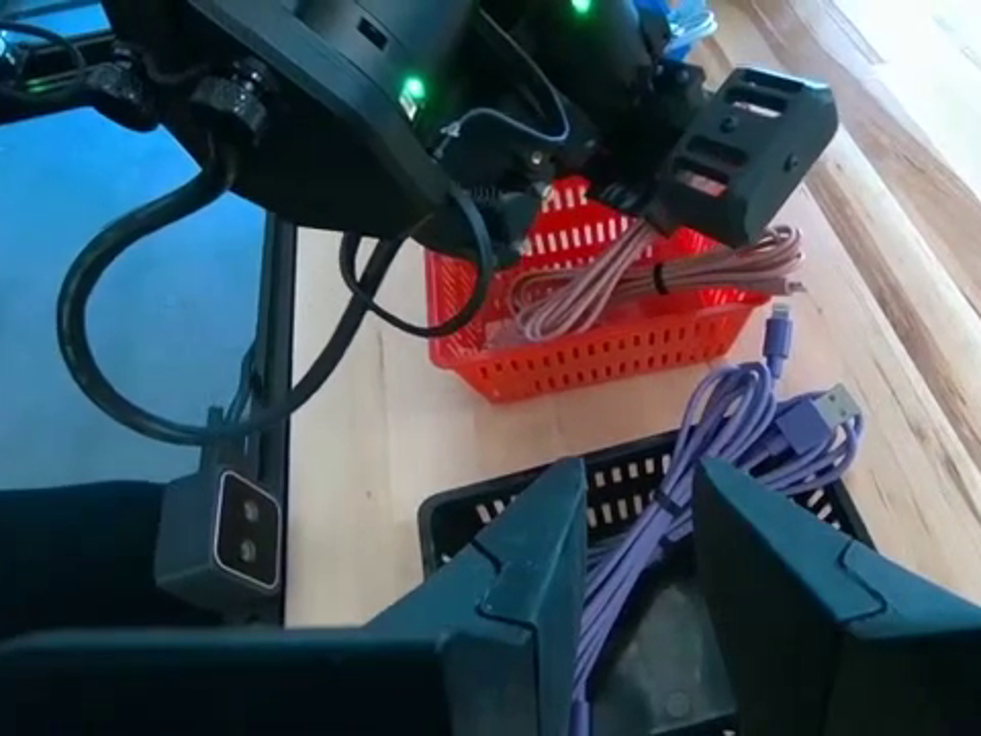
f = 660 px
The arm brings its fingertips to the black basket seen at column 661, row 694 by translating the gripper 0.8 in to the right, 6.1 in down and 4.0 in forward.
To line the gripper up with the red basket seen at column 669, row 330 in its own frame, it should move 1.1 in to the right and 1.3 in down.
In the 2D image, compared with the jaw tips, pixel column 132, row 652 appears lower.
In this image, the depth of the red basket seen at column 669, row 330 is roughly 11.8 in.
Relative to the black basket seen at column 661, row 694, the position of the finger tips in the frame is higher.
